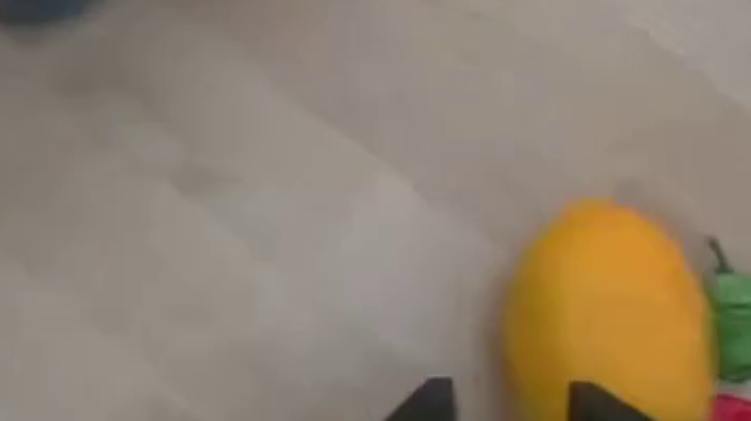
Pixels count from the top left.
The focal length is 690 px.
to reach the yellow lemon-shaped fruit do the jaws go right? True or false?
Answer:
true
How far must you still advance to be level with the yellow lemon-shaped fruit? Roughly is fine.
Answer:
0.06 meters
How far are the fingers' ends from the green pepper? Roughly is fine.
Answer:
0.13 meters
